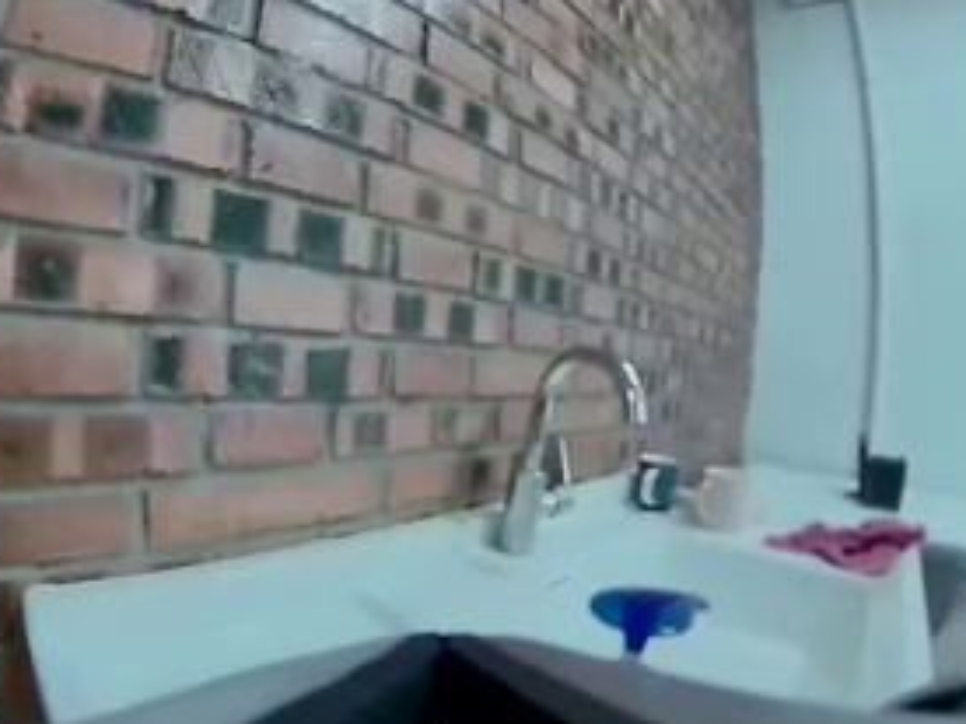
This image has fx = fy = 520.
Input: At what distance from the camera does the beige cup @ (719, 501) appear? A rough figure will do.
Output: ~0.76 m.
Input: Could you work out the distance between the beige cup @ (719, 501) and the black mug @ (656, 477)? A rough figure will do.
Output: ~0.11 m.
